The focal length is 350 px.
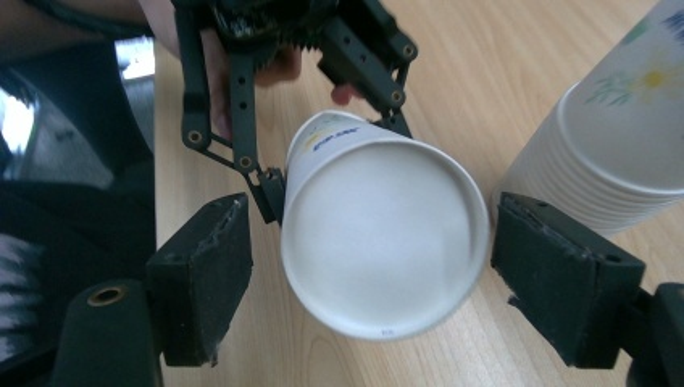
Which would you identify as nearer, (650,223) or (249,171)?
(249,171)

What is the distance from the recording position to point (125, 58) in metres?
1.249

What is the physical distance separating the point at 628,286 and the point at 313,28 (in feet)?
0.471

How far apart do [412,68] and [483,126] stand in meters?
0.087

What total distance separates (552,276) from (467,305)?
0.536 feet

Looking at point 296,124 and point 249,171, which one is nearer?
point 249,171

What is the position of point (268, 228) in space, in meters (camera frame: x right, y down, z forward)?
(-0.053, 0.026, 0.257)

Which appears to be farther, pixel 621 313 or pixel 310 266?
pixel 310 266

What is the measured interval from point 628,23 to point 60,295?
1.848ft

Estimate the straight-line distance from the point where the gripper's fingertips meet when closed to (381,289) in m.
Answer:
0.025

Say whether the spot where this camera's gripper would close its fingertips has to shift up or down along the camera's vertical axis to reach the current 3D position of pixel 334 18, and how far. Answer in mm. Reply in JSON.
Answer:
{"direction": "up", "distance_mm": 84}

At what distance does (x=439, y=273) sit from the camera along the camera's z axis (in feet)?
0.373

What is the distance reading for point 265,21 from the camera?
14.4cm

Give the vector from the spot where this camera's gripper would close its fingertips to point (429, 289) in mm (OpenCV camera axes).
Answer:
(20, 25, 2)

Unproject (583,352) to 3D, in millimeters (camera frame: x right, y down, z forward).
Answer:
(48, 32, 69)

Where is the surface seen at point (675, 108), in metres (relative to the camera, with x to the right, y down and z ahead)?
(0.118, -0.030, 0.123)

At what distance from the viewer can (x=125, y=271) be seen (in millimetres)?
300

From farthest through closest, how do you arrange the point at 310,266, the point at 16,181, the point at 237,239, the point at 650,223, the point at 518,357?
the point at 16,181 > the point at 650,223 > the point at 518,357 > the point at 310,266 > the point at 237,239

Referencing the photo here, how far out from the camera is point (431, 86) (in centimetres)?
31.6

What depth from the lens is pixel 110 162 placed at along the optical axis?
432mm

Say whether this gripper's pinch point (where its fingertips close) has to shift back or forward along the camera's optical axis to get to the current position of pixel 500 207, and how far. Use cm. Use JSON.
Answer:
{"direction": "back", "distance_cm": 1.8}

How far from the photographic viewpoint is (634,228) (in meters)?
0.246

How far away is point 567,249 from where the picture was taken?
0.235 ft

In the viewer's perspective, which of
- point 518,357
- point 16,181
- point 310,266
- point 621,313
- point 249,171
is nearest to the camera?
point 621,313

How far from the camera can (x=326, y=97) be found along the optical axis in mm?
314

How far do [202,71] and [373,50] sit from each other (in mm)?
79

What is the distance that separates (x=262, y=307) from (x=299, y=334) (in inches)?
1.20
